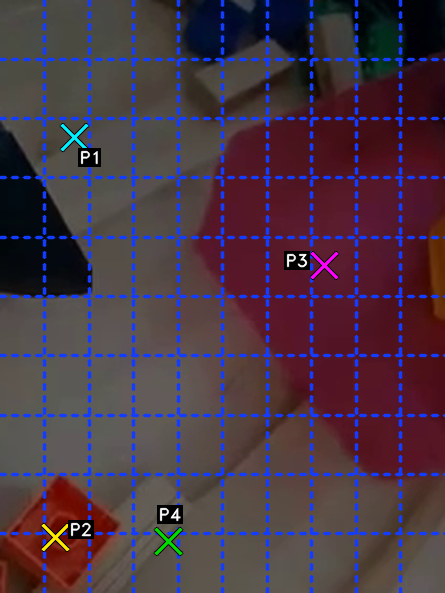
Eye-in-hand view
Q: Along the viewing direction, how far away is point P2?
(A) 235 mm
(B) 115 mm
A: A
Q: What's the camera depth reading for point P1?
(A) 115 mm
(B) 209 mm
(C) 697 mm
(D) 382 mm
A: D
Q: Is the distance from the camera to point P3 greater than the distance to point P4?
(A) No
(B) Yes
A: B
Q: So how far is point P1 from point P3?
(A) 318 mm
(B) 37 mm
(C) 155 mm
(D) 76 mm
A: C
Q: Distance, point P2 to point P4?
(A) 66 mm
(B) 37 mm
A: A
